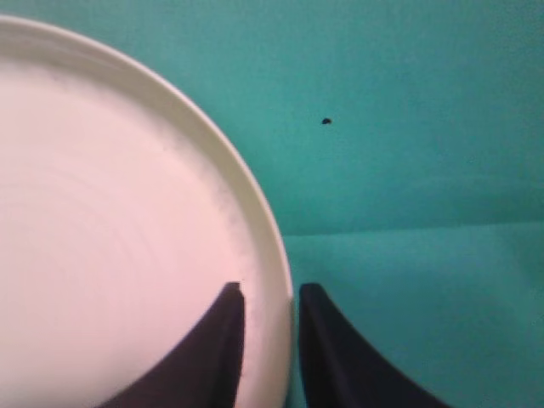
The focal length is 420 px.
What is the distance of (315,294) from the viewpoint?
0.348 ft

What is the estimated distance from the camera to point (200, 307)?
12.9cm

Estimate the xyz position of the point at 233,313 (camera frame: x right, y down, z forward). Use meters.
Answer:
(-0.009, 0.029, 0.096)

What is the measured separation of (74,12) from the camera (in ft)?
0.53

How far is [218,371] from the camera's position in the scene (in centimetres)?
7.4

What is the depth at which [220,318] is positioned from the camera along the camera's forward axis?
0.09 meters

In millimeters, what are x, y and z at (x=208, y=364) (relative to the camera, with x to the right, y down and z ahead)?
(-12, 32, 76)

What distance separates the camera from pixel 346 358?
0.08 m

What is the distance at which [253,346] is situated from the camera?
13.4 cm

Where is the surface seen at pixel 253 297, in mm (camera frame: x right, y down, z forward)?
(-7, 35, 135)

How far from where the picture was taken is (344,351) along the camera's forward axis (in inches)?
3.18

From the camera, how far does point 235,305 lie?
0.326 feet
